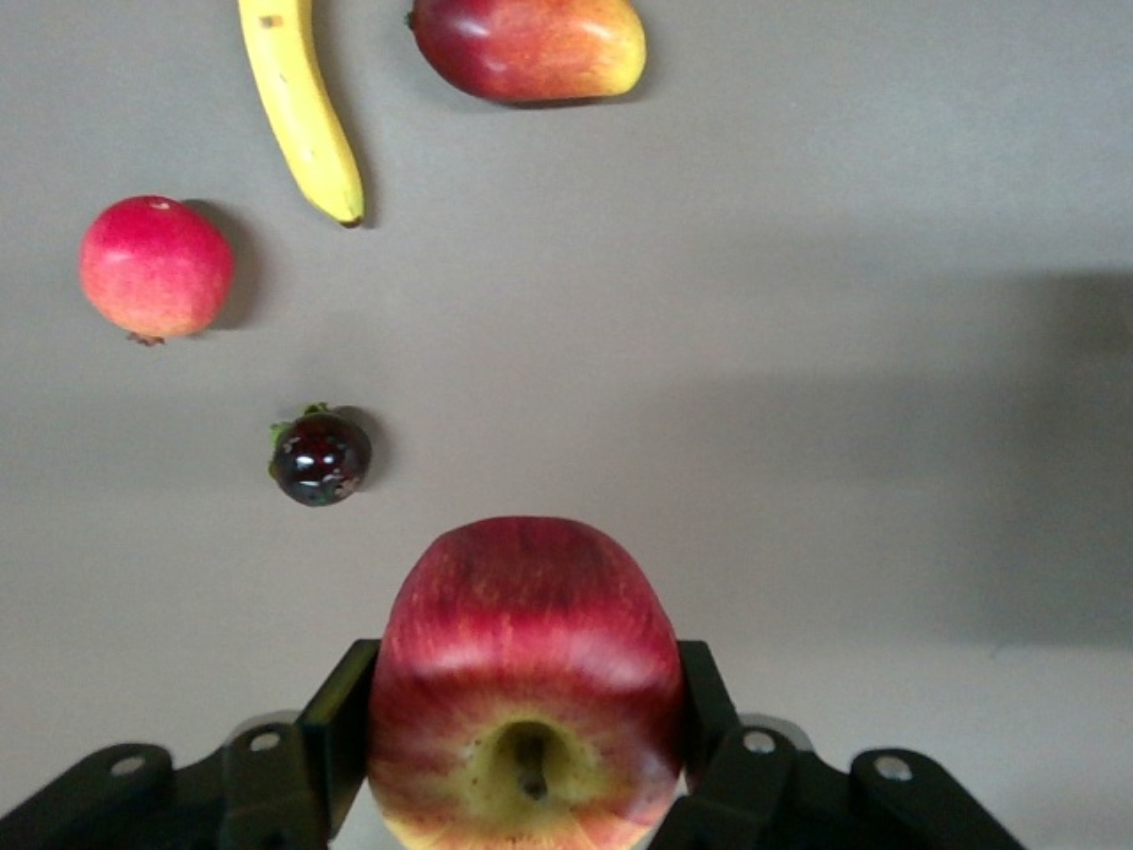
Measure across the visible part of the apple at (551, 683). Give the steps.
True span: about 6.0 cm
Edge pixels: (372, 683), (682, 683)
Span in the image = 682 - 372 = 310 px
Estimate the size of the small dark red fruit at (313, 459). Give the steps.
True span: about 6.1 cm
Edge pixels: (278, 485), (360, 426)
Span in the image = sqrt((360 - 278)^2 + (485 - 426)^2) = 101 px
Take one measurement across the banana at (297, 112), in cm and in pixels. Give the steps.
True span: about 3.3 cm
Edge pixels: (269, 120), (329, 104)
Span in the image = sqrt((329 - 269)^2 + (120 - 104)^2) = 62 px
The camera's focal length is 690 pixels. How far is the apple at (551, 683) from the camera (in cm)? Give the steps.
Depth = focal length * true span / span in the image = 690 * 6.0 / 310 = 13.4 cm
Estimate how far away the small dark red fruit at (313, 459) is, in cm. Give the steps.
Depth = focal length * true span / span in the image = 690 * 6.1 / 101 = 41.7 cm
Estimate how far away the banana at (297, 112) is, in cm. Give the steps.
Depth = focal length * true span / span in the image = 690 * 3.3 / 62 = 36.7 cm
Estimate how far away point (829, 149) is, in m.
0.396
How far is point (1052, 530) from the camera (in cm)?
46.7
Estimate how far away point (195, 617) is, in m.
0.521
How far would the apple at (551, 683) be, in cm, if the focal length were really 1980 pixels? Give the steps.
Depth = focal length * true span / span in the image = 1980 * 6.0 / 310 = 38.3 cm
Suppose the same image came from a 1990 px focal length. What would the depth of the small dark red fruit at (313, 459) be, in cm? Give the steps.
Depth = focal length * true span / span in the image = 1990 * 6.1 / 101 = 120.2 cm
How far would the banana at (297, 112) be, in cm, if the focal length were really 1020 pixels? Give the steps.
Depth = focal length * true span / span in the image = 1020 * 3.3 / 62 = 54.3 cm
